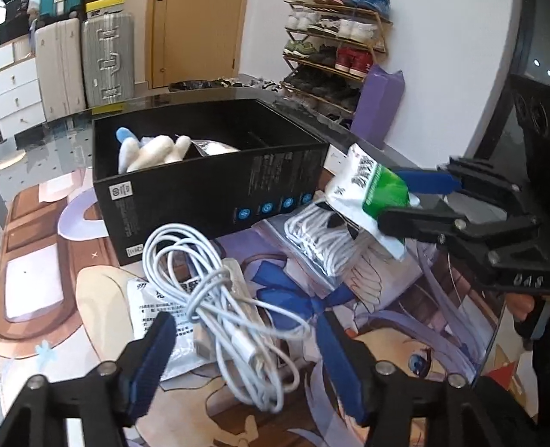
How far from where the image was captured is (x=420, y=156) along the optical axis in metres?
1.402

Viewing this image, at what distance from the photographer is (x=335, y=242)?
0.204 m

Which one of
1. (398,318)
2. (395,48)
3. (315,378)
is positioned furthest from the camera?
(395,48)

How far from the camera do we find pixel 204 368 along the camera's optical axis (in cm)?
12.8

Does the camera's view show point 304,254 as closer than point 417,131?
Yes

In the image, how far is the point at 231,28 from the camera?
1993mm

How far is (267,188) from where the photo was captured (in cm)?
19.7

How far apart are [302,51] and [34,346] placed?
1.875 metres

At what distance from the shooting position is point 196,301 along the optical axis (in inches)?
4.84

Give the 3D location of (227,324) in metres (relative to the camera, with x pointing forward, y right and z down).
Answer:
(0.110, -0.021, 0.045)

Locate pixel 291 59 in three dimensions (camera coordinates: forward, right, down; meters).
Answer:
(1.578, 0.142, -1.145)

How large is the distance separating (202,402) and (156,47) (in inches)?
96.08

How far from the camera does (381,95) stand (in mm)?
1214

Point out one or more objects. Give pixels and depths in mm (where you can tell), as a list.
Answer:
- box (205, 189): 165 mm
- flat white packet (154, 305)
- shoe rack (334, 47): 1413 mm
- sachet (369, 185): 157 mm
- purple bag (381, 103): 1256 mm

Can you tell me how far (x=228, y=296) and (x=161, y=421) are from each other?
0.079m

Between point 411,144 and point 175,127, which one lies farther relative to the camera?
point 411,144

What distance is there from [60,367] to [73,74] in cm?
179.1

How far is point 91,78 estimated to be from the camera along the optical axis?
1182mm
